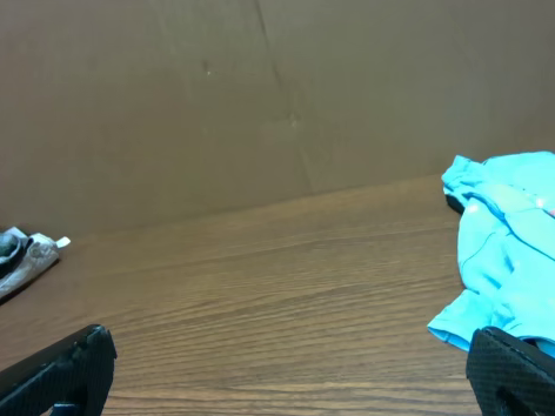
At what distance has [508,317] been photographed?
0.272m

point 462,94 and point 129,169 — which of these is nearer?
point 462,94

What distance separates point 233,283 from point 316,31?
0.356 meters

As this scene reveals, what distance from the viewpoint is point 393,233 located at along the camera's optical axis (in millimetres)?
473

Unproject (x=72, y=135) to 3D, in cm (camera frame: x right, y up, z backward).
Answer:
(-35.2, 12.4, -66.5)

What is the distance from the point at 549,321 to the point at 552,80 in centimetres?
39.6

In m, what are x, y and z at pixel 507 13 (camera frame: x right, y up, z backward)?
(0.294, 0.249, -0.472)

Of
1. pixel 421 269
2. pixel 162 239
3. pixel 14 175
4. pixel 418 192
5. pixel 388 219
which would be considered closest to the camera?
pixel 421 269

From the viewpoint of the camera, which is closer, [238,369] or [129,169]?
[238,369]

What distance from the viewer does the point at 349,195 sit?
603 millimetres

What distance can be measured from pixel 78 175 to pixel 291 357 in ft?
1.836

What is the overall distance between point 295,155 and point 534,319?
0.419m

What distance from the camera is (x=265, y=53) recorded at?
0.545 metres

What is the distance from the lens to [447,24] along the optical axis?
48.9cm

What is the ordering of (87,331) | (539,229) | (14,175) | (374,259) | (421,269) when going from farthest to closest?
1. (14,175)
2. (374,259)
3. (421,269)
4. (539,229)
5. (87,331)

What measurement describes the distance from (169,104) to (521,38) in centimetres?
50.7

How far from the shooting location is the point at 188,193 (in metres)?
0.686

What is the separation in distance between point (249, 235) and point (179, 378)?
0.838 ft

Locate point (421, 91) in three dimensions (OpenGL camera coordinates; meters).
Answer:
(0.206, 0.167, -0.535)

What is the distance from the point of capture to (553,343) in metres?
0.246

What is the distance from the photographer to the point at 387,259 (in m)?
0.430

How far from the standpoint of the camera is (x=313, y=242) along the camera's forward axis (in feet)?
1.665

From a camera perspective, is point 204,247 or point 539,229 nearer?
point 539,229
